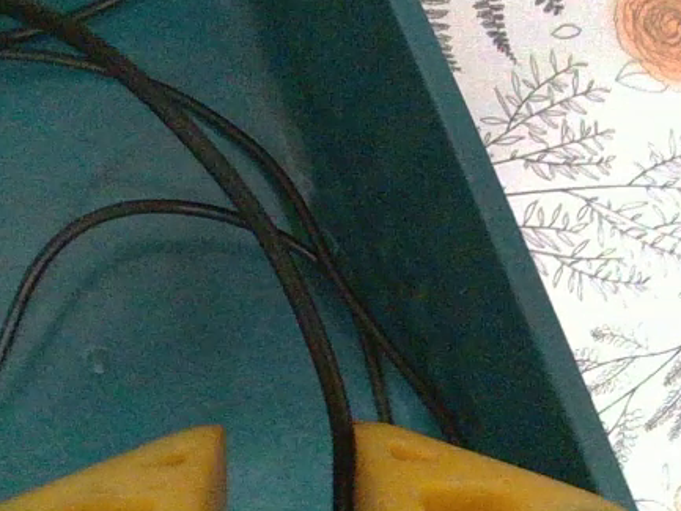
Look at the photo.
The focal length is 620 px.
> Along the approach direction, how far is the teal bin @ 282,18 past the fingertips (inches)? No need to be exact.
4 inches
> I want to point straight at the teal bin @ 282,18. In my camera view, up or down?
Up
